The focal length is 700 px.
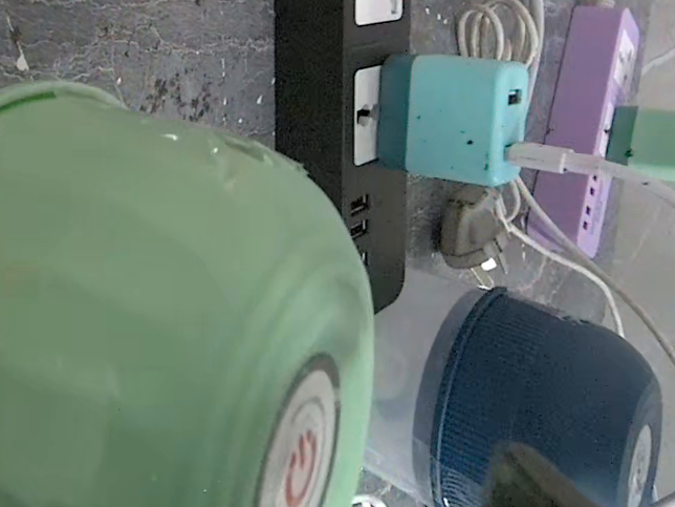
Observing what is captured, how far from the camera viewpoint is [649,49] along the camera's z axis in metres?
0.77

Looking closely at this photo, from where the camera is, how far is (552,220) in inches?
21.03

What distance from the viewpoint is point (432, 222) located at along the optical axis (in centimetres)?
41.3

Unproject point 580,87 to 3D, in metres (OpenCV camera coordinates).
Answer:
(0.156, -0.109, 0.528)

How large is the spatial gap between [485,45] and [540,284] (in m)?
0.22

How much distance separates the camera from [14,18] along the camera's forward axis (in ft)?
0.56

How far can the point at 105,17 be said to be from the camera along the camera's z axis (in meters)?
0.20

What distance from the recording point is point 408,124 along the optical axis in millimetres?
275

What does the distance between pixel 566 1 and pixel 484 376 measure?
0.33 meters

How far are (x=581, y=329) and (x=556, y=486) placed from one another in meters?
0.21

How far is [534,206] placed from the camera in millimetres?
518

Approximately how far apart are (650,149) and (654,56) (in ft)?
0.95

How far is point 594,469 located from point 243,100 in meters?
0.16

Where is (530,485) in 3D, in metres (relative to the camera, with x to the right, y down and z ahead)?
(0.021, 0.025, 0.102)

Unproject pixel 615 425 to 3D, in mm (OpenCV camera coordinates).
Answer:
(85, 49, 281)

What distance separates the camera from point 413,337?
301 mm

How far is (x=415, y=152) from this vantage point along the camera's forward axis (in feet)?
0.91
